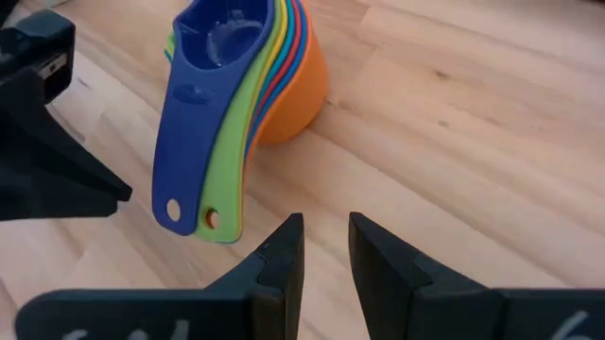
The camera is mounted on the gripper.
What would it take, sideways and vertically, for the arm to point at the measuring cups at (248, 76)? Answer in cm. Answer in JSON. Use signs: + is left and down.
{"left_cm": 3.3, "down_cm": -4.7}

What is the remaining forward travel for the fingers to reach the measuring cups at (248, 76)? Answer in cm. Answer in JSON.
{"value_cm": 4.8}

